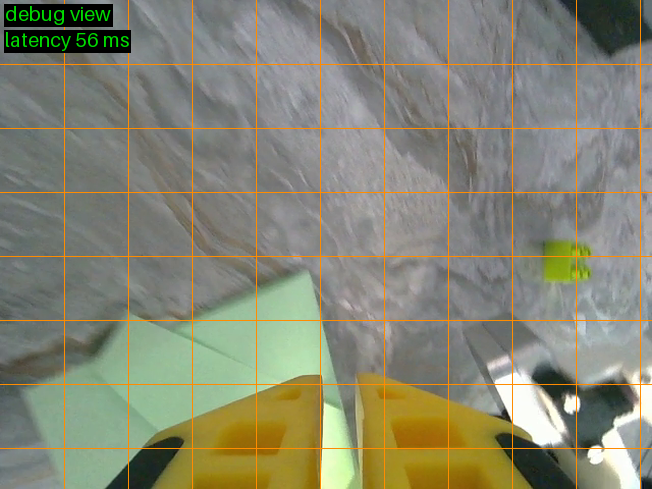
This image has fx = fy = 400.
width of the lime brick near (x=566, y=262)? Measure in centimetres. 3.2 centimetres
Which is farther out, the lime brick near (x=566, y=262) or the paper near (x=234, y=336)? The lime brick
